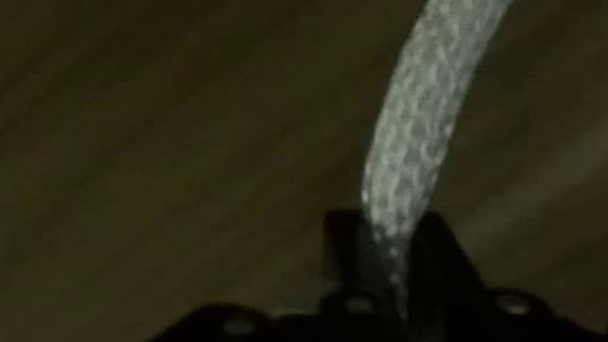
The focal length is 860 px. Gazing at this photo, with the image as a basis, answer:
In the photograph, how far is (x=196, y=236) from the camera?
8.01 inches

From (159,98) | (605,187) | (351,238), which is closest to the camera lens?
(351,238)

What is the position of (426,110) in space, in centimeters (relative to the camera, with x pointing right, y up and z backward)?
(2.3, 1.1, -16.2)

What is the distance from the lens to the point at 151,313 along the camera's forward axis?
20.7 centimetres

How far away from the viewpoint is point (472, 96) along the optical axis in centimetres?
20.5

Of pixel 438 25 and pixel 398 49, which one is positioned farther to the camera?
pixel 398 49

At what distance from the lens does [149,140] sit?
195 mm

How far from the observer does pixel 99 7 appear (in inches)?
7.25

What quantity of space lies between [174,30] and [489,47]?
0.073 m

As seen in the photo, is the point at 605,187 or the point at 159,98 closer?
the point at 159,98

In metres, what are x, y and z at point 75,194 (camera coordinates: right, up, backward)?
(-0.053, -0.005, -0.195)

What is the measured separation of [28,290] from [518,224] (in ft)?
0.395

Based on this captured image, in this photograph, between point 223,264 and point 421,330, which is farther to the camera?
point 223,264

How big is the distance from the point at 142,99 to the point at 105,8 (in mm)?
22

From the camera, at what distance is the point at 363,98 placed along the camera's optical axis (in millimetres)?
200

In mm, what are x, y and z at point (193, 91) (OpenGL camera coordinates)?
(-25, 18, -193)

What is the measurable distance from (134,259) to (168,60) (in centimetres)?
4.9

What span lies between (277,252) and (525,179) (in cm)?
6.3

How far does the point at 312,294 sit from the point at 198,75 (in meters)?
0.062

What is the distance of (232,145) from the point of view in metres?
0.198

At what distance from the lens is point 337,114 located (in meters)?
0.200

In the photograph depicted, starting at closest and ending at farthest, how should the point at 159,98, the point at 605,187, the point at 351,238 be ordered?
the point at 351,238
the point at 159,98
the point at 605,187

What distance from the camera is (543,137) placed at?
0.211 meters
